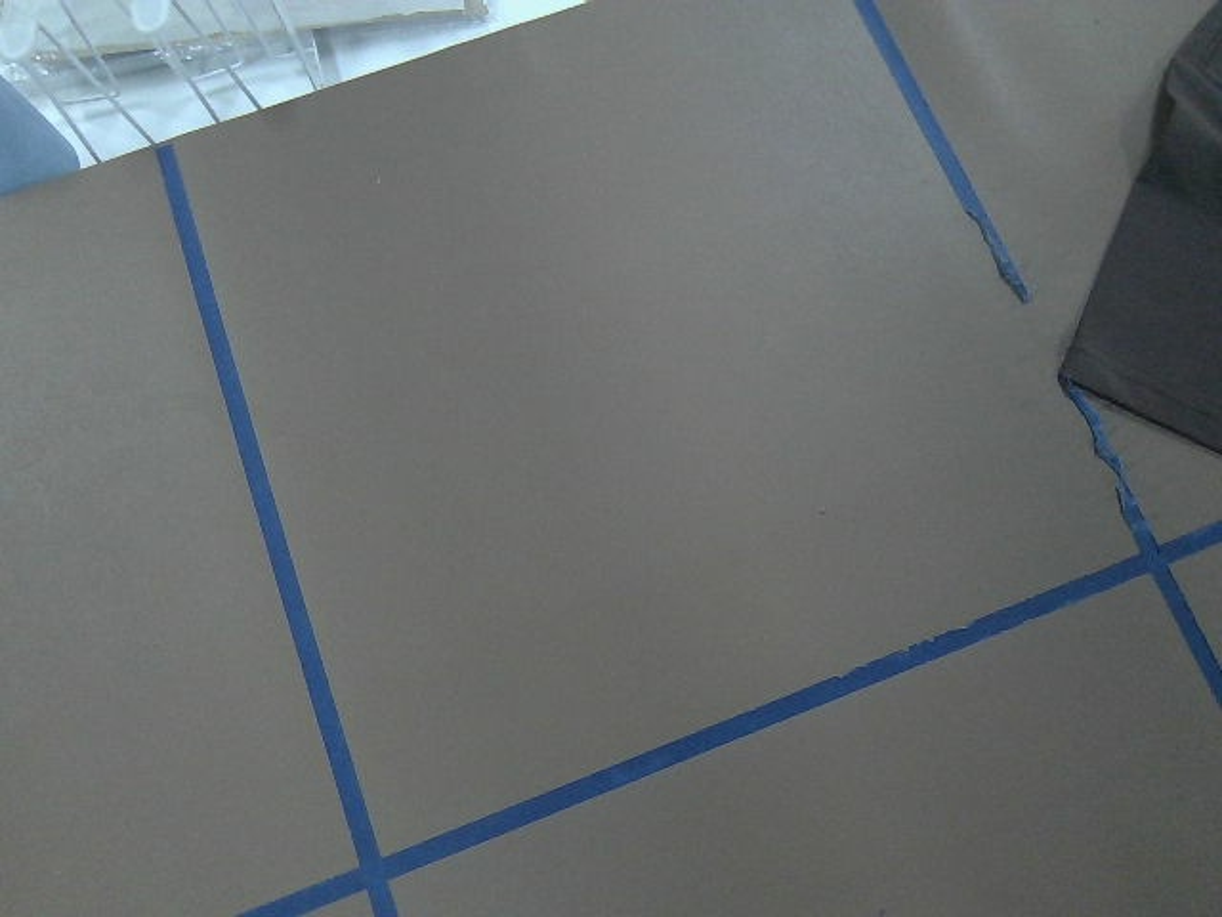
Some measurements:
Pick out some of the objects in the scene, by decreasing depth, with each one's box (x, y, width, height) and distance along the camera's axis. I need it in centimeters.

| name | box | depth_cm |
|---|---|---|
| blue fabric | [0, 80, 80, 115] | 49.4 |
| dark gray cloth | [1062, 4, 160, 449] | 46.5 |

